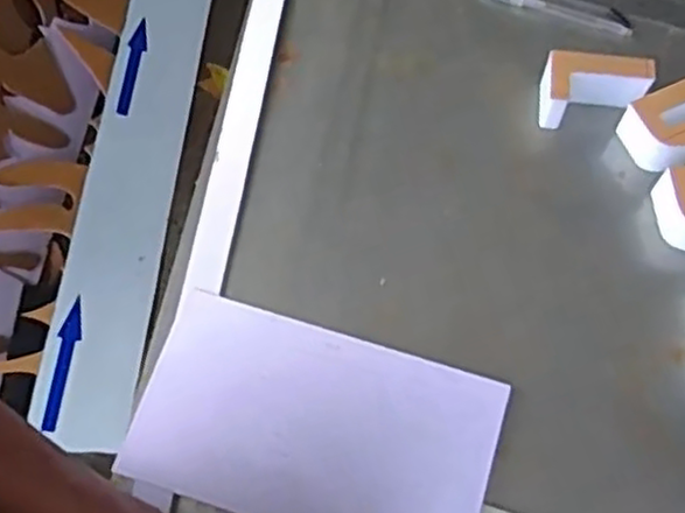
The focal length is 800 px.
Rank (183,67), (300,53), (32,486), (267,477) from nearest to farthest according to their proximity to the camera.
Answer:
(32,486)
(267,477)
(300,53)
(183,67)

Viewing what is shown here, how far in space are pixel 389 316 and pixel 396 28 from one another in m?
0.266

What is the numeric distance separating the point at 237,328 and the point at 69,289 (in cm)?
83.9

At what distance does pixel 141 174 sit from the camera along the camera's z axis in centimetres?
148.2

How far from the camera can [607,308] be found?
23.30 inches

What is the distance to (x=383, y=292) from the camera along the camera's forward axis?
59.8cm

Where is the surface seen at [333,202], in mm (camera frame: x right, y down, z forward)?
(-7, -43, 630)

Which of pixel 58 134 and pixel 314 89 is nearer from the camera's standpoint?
pixel 314 89

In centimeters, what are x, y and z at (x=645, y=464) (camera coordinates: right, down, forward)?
(21.4, 14.7, 55.6)

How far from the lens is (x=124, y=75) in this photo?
151.7 cm

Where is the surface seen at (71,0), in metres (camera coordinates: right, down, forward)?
(-0.490, -0.464, 1.473)

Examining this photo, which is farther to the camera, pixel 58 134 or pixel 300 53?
pixel 58 134

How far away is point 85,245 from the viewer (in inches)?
54.40

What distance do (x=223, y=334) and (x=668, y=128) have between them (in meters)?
0.375

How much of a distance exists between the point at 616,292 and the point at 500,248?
93 mm

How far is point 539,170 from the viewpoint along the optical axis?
641 mm

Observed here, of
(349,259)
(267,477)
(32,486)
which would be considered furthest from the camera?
(349,259)

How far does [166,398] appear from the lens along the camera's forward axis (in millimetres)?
565

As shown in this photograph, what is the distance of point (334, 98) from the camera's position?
0.666 meters

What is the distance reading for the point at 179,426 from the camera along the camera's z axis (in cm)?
55.8

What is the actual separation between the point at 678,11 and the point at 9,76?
1087 millimetres

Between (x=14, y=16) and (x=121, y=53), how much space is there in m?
0.202

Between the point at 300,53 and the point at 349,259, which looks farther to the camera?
the point at 300,53
